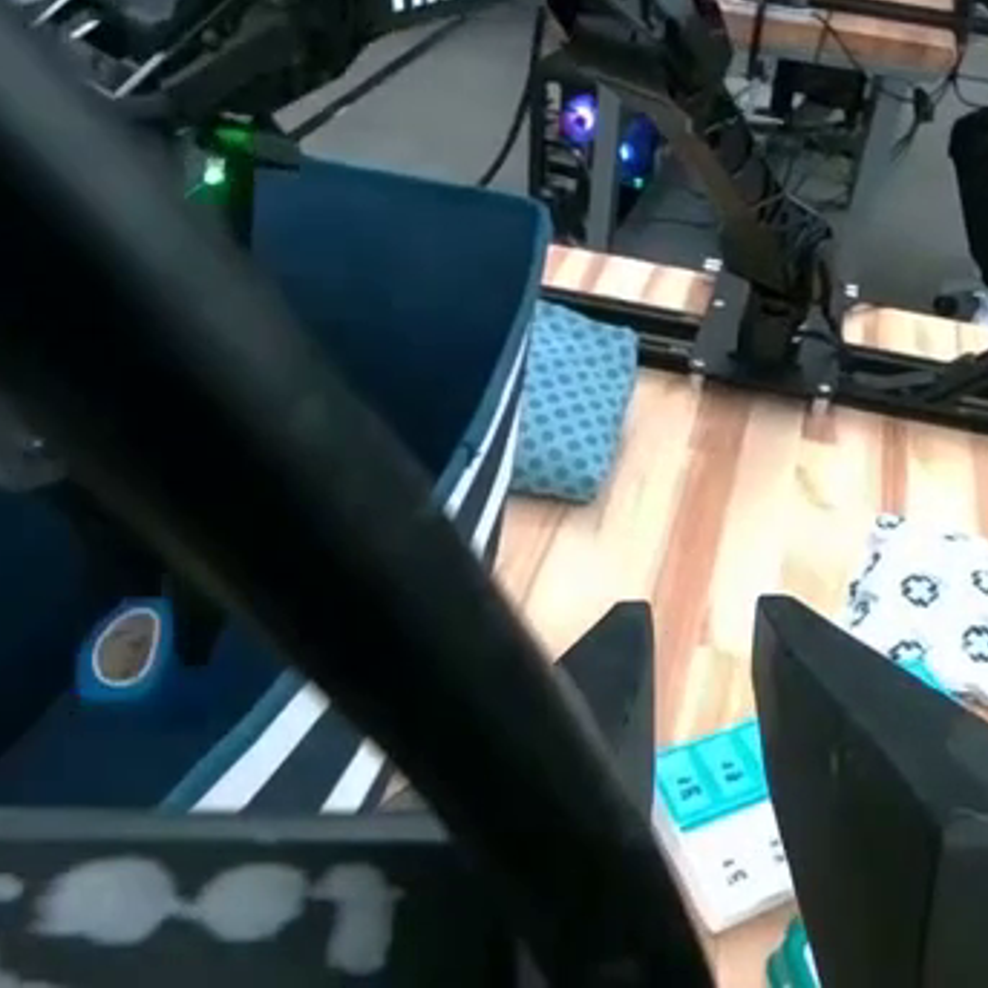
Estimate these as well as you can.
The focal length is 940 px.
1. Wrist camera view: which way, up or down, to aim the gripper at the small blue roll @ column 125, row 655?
Move the hand down.
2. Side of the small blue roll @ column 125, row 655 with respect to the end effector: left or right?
Confirmed: left.
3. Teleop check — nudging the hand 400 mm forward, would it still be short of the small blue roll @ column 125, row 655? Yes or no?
no
